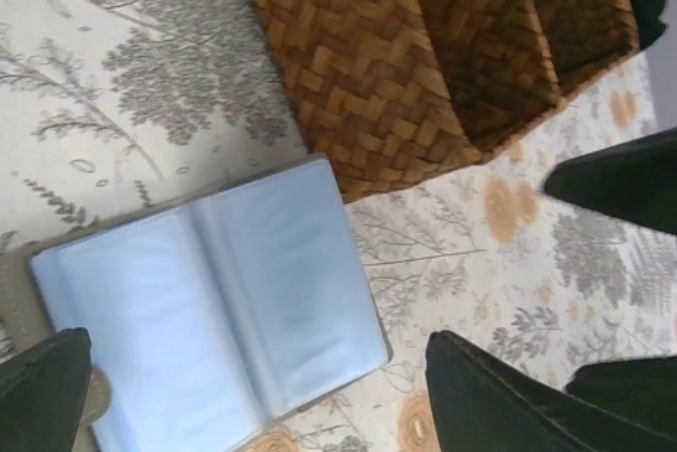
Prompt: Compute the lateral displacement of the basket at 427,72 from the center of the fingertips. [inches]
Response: 2.6 inches to the right

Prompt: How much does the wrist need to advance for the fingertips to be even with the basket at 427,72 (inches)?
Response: Roughly 5.4 inches

